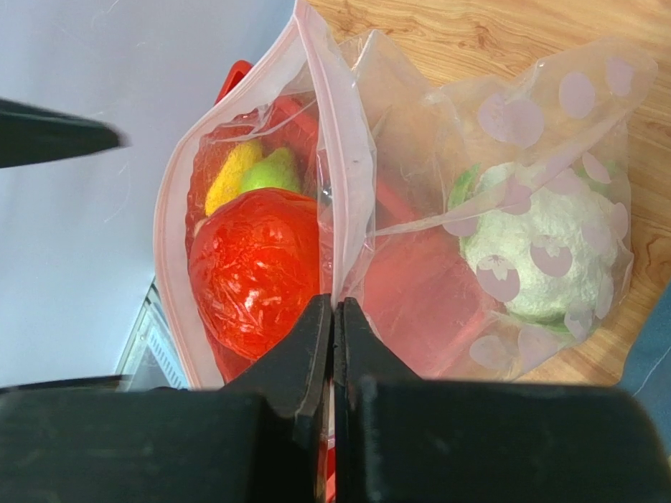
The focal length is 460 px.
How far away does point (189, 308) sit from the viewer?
192mm

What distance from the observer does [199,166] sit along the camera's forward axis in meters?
0.192

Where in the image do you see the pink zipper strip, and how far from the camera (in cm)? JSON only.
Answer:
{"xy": [339, 156], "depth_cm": 13.7}

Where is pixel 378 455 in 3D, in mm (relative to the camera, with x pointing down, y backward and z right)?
(14, -32, 3)

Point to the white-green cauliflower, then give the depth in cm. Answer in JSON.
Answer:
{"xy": [538, 251], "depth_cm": 26.8}

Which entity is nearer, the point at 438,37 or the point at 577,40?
the point at 577,40

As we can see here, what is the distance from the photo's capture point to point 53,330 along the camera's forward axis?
0.751 m

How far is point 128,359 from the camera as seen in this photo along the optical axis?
0.852 metres

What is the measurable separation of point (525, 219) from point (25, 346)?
31.03 inches

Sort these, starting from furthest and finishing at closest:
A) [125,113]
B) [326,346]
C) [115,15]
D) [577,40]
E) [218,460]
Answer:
[125,113] > [115,15] > [577,40] > [326,346] > [218,460]

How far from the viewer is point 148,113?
640 mm

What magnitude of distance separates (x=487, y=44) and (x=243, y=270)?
369 mm

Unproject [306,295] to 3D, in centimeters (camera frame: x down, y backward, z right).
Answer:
(1.7, -17.5, -1.1)

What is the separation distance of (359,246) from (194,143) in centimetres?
9.3

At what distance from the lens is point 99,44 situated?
0.559 metres

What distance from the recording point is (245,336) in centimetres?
18.2

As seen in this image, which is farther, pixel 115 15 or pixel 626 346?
pixel 115 15

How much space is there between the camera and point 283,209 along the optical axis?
183mm

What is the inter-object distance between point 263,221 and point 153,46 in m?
0.526
